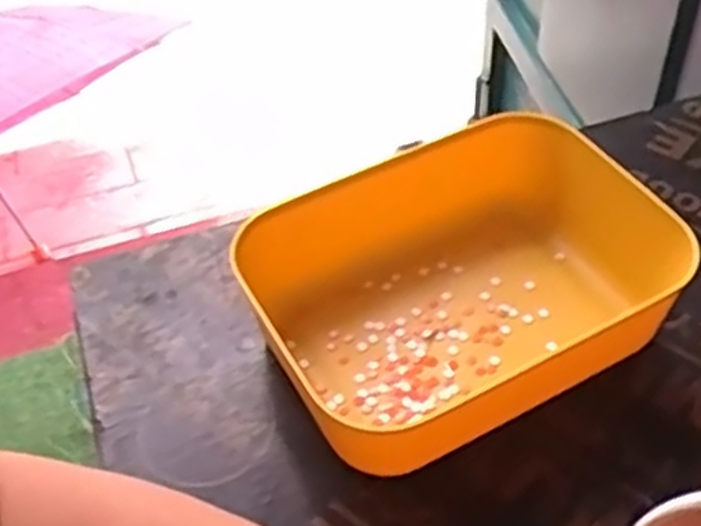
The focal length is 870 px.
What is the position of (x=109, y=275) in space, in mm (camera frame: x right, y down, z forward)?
(-132, 7, 476)

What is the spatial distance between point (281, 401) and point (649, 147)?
28.0 cm

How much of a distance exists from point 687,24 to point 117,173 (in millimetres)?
1718

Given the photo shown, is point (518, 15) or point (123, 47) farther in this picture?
point (123, 47)

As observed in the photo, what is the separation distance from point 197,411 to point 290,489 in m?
0.062

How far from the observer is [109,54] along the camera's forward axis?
1.593 metres

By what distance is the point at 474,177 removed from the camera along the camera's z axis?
1.515 ft

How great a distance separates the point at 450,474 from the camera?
0.383 metres

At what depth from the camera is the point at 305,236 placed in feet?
1.428

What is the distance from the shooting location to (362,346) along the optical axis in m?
0.432

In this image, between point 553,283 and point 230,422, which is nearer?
point 230,422

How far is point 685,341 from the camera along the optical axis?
42.6 cm

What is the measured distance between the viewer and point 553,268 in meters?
0.461

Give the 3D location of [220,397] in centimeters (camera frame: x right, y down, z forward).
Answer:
(-6.2, 6.5, 41.8)

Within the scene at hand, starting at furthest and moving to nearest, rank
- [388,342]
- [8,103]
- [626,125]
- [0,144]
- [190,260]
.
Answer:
[0,144]
[8,103]
[626,125]
[190,260]
[388,342]

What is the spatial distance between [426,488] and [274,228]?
14.1 cm

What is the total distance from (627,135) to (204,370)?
298mm

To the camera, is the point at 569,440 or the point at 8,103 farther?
the point at 8,103

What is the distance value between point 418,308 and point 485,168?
83mm

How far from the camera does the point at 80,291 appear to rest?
46.6 centimetres

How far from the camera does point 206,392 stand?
421 mm

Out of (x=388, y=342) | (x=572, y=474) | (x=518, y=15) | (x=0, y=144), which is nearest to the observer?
(x=572, y=474)

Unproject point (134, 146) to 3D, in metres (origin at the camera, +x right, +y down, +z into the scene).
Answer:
(-0.593, -0.320, 2.395)
